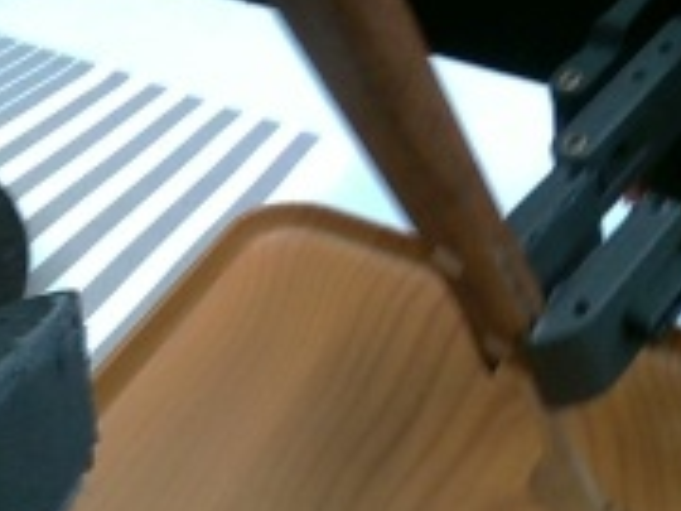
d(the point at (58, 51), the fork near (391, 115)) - 39.2 centimeters
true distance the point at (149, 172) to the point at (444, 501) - 21.1 centimeters
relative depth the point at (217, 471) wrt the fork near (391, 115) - 13.0 centimeters
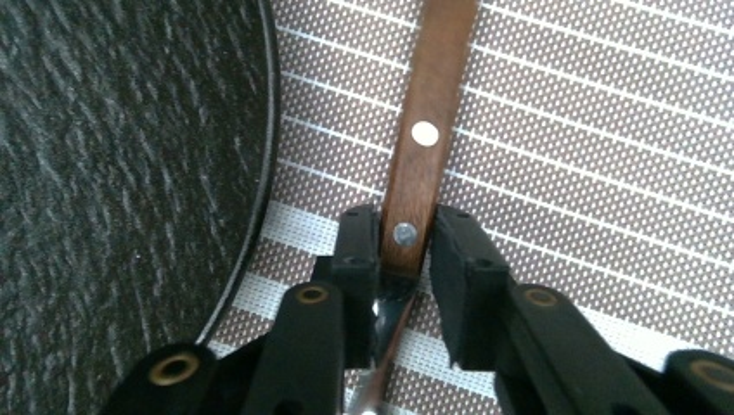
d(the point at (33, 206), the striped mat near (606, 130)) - 17.2 centimeters
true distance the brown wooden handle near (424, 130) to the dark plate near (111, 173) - 9.0 centimeters
